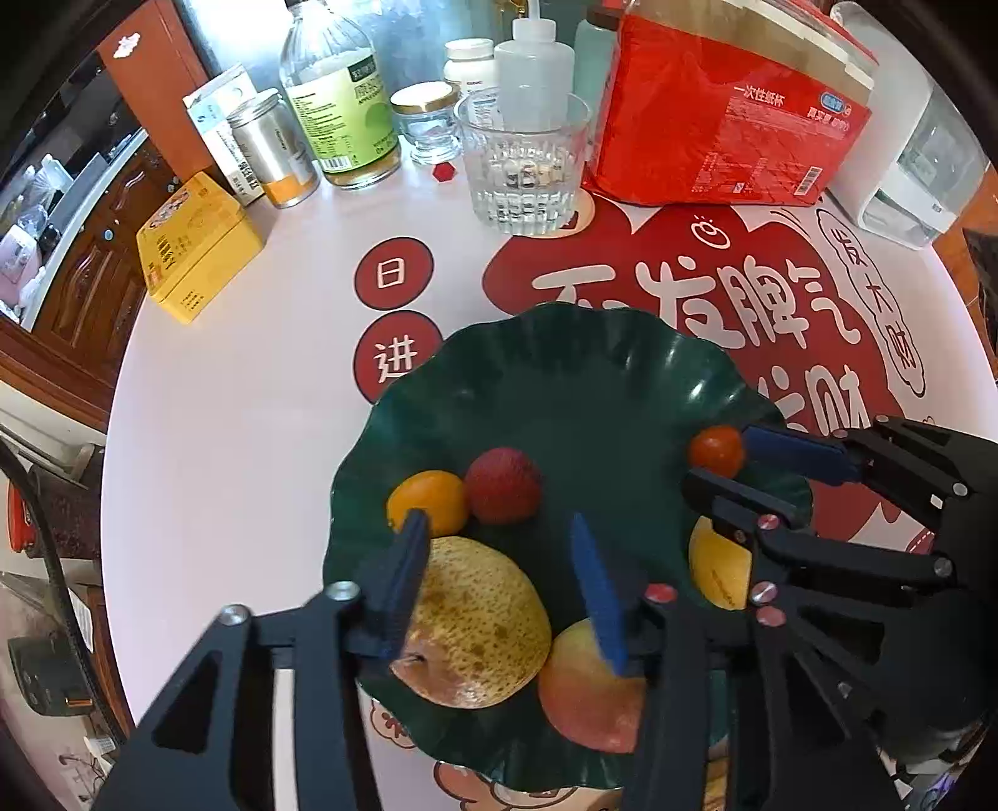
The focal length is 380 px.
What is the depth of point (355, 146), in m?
0.226
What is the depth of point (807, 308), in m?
0.216
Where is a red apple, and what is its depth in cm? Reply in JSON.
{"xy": [591, 705], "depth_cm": 10.3}
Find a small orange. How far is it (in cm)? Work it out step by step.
Pixel: (431, 491)
Endpoints: (386, 510), (465, 499)
Apparent size = sqrt((465 - 386)^2 + (510 - 499)^2) = 80 px
Actual size: about 3.4 cm
Distance = focal length * actual size / apparent size = 380 * 3.4 / 80 = 16.1 cm
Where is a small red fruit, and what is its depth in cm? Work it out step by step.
Pixel: (500, 480)
Endpoints: (464, 488), (541, 482)
Apparent size = sqrt((541 - 464)^2 + (488 - 482)^2) = 77 px
Actual size: about 3.3 cm
Distance = focal length * actual size / apparent size = 380 * 3.3 / 77 = 16.3 cm
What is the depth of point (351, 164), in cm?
24.1
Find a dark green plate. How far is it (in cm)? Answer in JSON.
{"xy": [604, 395], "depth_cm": 18.8}
